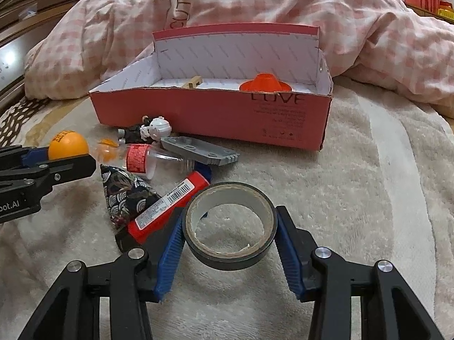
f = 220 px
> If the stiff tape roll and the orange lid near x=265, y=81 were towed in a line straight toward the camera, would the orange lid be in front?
no
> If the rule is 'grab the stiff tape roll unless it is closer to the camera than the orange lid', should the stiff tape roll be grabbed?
no
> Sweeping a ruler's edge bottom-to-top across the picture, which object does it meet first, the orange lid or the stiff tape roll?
the stiff tape roll
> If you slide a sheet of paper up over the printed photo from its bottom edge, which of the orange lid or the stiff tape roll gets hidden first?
the stiff tape roll
